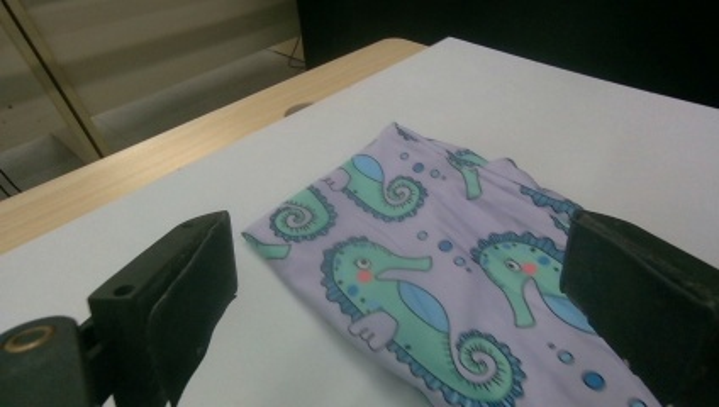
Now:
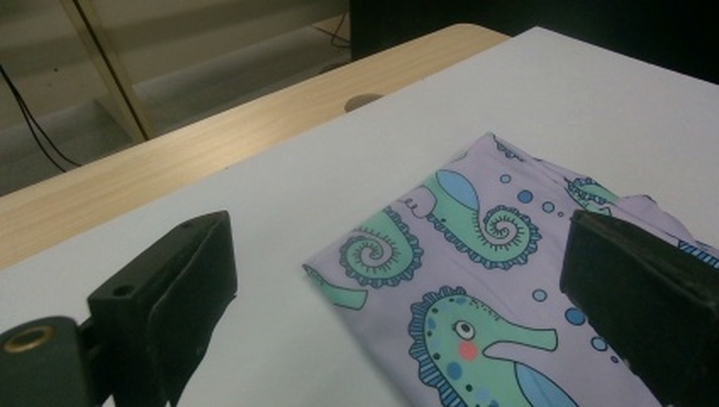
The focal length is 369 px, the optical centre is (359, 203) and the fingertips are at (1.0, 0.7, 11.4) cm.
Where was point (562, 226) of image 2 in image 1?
[444, 186]
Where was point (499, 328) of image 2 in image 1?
[389, 260]
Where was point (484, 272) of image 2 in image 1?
[383, 224]
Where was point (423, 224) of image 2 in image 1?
[338, 195]
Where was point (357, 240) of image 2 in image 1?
[284, 210]
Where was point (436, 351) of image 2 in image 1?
[340, 279]
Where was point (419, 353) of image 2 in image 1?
[328, 282]
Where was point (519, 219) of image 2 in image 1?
[413, 184]
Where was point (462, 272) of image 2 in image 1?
[366, 226]
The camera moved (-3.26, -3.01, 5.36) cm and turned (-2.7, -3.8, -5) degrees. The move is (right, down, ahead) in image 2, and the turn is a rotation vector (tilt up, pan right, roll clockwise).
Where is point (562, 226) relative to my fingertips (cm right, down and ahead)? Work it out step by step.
Match in image 1: (444, 186)
Lens distortion: small
Corrected for the turn = (444, 186) rotated by (2.7, 3.8, 5) degrees = (472, 177)
Parallax in x = 472 − 562 = -90 px
Pixels from centre = 472 − 359 = 113 px
Depth = (focal length × move right − pixels from centre × move ahead) ÷ parallax = (369 × (-3.26) − 113 × 5.36) ÷ (-90) = (-1202.94 − 605.68) ÷ (-90) = -1808.62 ÷ (-90) = 20.1 cm
Right of the camera = (x − centre x) × depth ÷ focal length = (562 − 359) × 20.1 ÷ 369 = 11.1 cm
Down from the camera = (y − centre y) × depth ÷ focal length = (226 − 203) × 20.1 ÷ 369 = 1.3 cm
Offset = (right, down, depth) − fingertips = (11.1, 1.3, 20.1) − (1.0, 0.7, 11.4) = (10.1, 0.6, 8.7) cm
Between the fingers? no
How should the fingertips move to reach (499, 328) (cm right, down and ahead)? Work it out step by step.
Match in image 1: (389, 260)
Lens distortion: small
Corrected for the turn = (389, 260) rotated by (2.7, 3.8, 5) degrees = (409, 246)
Parallax in x = 409 − 499 = -90 px
Pixels from centre = 409 − 359 = 50 px
Depth = (focal length × move right − pixels from centre × move ahead) ÷ parallax = (369 × (-3.26) − 50 × 5.36) ÷ (-90) = (-1202.94 − 268) ÷ (-90) = -1470.94 ÷ (-90) = 16.3 cm
Right of the camera = (x − centre x) × depth ÷ focal length = (499 − 359) × 16.3 ÷ 369 = 6.2 cm
Down from the camera = (y − centre y) × depth ÷ focal length = (328 − 203) × 16.3 ÷ 369 = 5.5 cm
Offset = (right, down, depth) − fingertips = (6.2, 5.5, 16.3) − (1.0, 0.7, 11.4) = (5.2, 4.8, 4.9) cm
Between the fingers? no
